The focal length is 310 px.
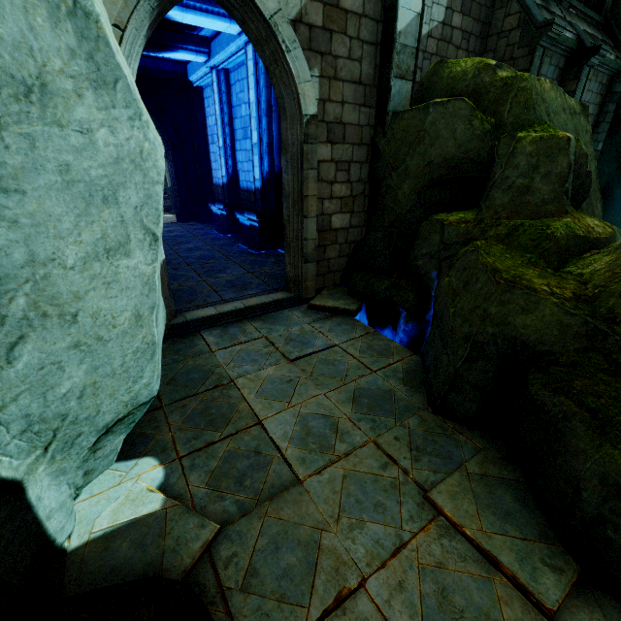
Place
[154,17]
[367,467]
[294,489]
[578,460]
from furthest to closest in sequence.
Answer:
[154,17]
[367,467]
[294,489]
[578,460]

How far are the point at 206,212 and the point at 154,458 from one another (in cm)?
1401

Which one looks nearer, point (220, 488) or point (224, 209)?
point (220, 488)

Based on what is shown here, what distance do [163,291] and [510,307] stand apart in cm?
506

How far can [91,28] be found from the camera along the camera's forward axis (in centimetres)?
189

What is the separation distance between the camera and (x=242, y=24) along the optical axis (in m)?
4.69

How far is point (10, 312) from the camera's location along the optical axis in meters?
1.89

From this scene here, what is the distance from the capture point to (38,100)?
1.78m

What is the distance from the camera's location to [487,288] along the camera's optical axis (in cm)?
351

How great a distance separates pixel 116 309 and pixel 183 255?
7963 mm

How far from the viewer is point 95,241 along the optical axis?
2154 mm

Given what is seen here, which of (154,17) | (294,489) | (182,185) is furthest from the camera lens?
(182,185)

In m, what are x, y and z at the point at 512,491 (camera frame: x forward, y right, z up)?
(2.90, 1.89, -1.69)

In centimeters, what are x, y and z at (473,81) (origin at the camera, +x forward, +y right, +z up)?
(577, 302, 426)

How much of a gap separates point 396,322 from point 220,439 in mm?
3601

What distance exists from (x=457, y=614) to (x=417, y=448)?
1372 mm

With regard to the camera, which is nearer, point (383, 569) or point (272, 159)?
point (383, 569)

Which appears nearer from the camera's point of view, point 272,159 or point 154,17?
point 154,17

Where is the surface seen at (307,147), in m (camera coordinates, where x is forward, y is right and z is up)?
(5.68, -0.06, 2.97)

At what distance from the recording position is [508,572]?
2309 mm

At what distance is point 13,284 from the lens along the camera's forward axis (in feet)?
6.13

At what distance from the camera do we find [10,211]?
178cm

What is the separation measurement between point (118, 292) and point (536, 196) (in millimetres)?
5003
